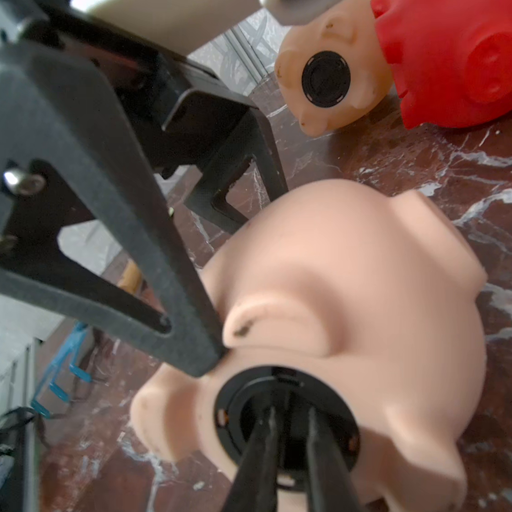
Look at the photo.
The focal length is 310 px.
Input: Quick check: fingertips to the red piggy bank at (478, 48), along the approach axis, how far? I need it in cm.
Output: 12.3 centimeters
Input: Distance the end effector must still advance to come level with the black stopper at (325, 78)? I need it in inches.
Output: 9.9 inches
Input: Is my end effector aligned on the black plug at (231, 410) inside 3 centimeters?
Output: yes
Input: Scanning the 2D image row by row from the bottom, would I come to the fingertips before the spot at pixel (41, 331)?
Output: yes
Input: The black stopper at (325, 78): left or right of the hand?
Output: right
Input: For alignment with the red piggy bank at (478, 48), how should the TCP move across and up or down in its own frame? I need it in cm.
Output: right 9.7 centimeters and up 10.1 centimeters
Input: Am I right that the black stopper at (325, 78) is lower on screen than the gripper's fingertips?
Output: no
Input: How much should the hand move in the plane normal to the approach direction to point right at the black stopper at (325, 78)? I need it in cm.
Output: right 3.0 centimeters and up 8.9 centimeters
